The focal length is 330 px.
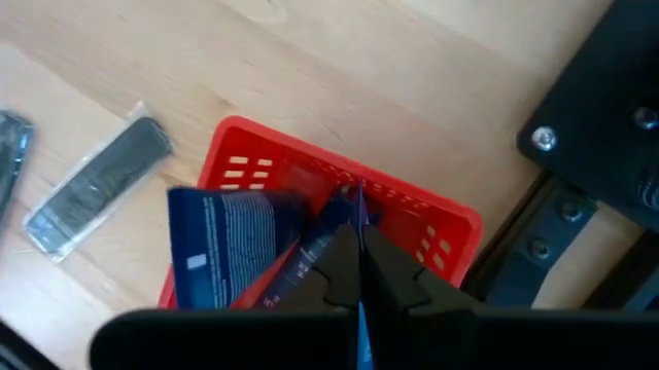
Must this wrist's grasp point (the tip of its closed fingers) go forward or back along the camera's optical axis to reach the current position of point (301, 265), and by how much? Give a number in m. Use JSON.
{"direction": "forward", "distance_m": 0.057}

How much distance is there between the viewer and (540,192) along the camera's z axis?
15.6 centimetres

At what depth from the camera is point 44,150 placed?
0.229 m

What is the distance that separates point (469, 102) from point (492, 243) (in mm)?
75

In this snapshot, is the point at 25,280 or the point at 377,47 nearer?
the point at 377,47

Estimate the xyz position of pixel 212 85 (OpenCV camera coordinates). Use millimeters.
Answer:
(-69, -58, 200)

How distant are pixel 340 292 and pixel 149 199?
0.192 m

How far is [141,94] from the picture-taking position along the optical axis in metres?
0.210

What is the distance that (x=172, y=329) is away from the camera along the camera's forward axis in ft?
0.110

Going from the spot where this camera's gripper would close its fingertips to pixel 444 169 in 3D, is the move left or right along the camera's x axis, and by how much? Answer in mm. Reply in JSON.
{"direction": "right", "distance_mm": 51}

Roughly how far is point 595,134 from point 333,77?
0.125m

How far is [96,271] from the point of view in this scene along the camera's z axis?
9.01 inches

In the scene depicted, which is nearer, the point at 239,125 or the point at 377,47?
the point at 239,125

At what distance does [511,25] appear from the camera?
0.165 metres

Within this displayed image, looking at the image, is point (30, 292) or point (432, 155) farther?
point (30, 292)

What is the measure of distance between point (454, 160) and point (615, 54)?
77mm

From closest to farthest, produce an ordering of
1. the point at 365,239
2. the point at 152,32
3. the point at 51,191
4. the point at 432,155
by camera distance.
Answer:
the point at 365,239 → the point at 432,155 → the point at 152,32 → the point at 51,191

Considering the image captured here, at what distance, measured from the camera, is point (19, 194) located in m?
0.237

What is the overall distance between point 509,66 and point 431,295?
5.85 inches

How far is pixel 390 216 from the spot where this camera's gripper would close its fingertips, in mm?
74

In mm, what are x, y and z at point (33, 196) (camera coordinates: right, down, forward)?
(-208, 10, 234)

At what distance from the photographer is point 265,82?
19.3cm

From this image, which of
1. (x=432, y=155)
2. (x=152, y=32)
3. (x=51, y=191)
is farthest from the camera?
(x=51, y=191)

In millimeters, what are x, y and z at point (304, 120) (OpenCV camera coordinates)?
(-13, -35, 190)

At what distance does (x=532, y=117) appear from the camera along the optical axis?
146 millimetres

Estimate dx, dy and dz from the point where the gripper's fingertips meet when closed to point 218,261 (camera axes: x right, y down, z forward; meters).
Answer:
(-0.046, 0.007, -0.001)

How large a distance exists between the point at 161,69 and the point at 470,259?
0.662ft
